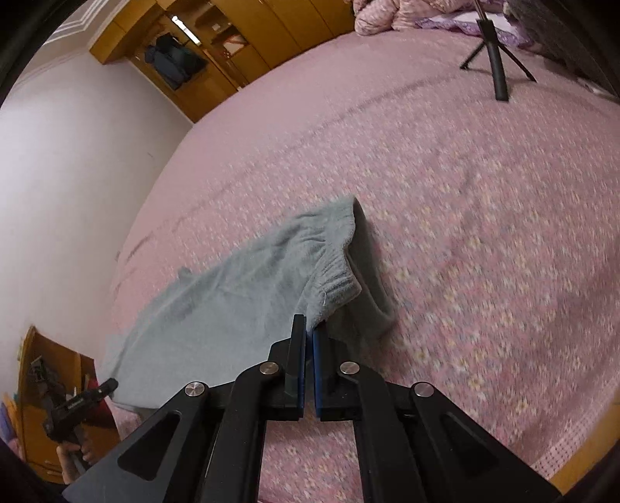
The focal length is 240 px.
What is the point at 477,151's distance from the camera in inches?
8.17

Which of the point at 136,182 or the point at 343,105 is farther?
the point at 136,182

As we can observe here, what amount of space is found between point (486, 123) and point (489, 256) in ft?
0.686

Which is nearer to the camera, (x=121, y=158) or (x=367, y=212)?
(x=367, y=212)

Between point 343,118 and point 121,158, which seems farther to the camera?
point 121,158

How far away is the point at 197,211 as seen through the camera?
0.463m

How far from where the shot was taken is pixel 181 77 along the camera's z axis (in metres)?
2.290

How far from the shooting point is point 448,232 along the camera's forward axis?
7.44 inches

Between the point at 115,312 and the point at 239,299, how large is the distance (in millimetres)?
550

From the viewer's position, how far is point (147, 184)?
206.1 cm

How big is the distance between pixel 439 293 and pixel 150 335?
39.9 centimetres

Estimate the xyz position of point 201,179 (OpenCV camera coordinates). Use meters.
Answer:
(-0.283, -0.208, 0.552)

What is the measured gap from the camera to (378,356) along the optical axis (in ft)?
0.566

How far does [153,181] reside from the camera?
2139mm

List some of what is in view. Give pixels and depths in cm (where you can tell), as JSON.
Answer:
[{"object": "elastic waistband", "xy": [336, 267]}, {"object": "black tripod", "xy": [493, 66]}, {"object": "pants", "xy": [240, 306], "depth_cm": 24.9}, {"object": "bedspread", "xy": [484, 232], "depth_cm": 17.1}]

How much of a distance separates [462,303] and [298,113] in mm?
496

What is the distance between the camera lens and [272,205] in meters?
0.329

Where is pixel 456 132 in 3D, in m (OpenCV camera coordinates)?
(0.188, -0.164, 0.234)
